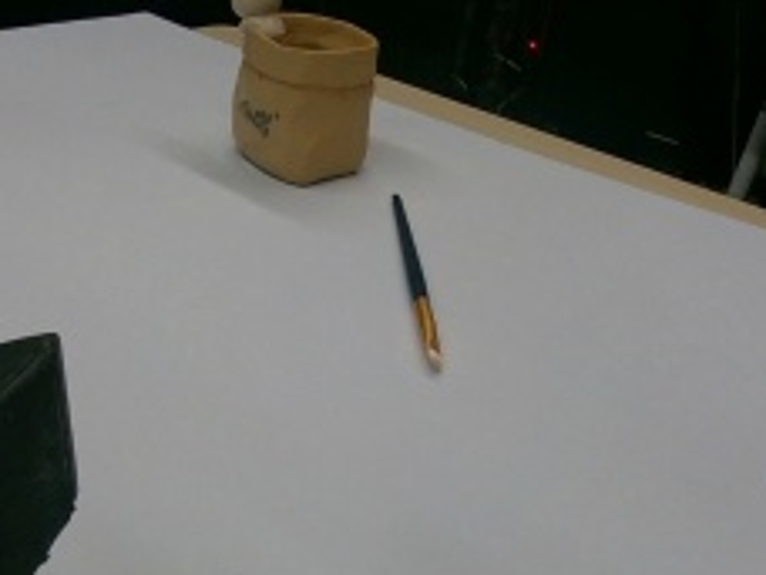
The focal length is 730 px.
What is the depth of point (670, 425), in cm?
27.1
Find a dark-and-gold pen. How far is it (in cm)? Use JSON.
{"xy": [401, 213], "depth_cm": 38.3}
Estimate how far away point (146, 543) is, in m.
0.209
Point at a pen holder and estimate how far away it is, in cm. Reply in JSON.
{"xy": [310, 65], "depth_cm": 37.3}
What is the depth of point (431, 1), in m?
1.653
